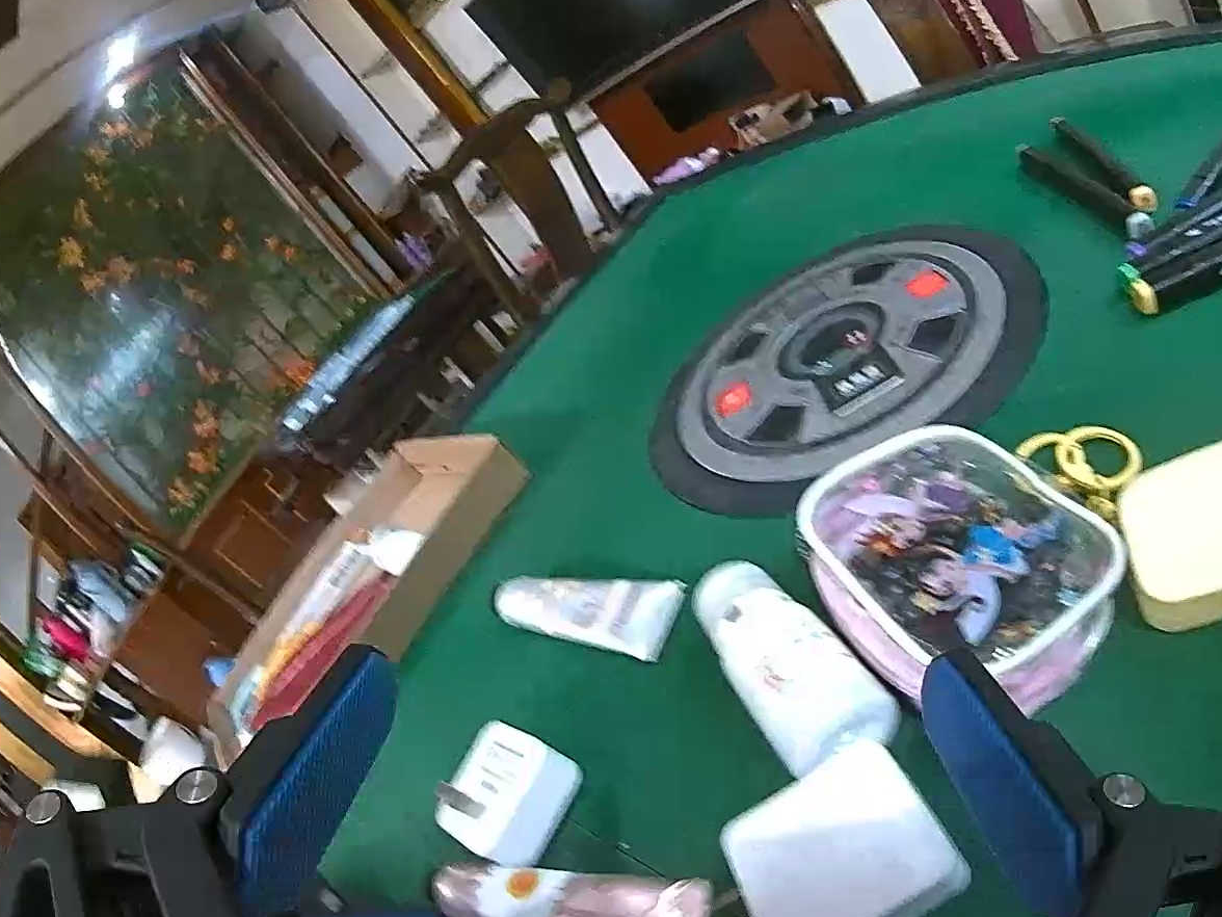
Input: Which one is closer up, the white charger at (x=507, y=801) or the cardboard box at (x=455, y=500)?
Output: white charger
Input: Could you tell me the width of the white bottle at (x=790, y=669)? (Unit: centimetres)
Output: 3
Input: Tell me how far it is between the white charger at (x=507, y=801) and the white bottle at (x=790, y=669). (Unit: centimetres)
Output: 11
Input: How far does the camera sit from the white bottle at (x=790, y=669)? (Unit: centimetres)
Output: 17
